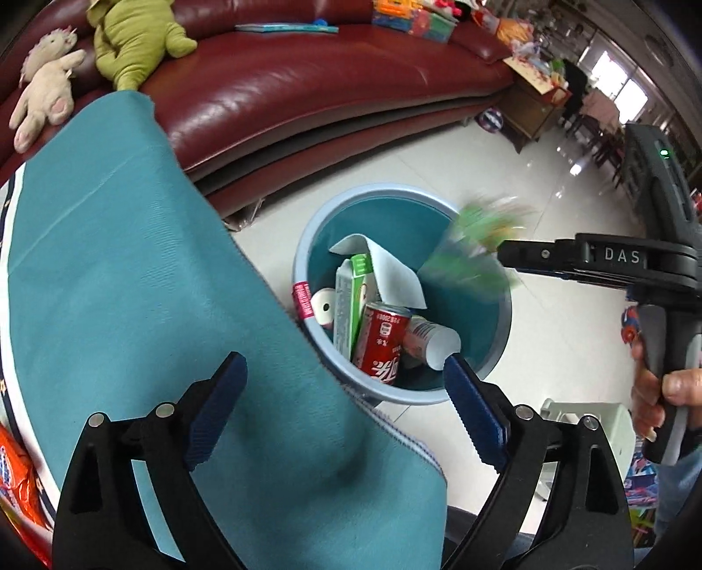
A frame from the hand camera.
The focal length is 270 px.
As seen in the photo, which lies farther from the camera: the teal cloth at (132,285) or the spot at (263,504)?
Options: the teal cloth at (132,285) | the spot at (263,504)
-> the teal cloth at (132,285)
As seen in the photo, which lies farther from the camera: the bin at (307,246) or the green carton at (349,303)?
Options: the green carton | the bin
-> the green carton
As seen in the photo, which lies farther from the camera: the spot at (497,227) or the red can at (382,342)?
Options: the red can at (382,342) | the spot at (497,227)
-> the red can at (382,342)
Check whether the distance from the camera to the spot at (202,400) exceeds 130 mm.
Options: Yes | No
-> No
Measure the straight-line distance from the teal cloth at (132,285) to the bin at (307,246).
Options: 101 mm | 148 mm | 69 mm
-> 148 mm
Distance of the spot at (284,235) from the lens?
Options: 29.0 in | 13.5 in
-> 29.0 in
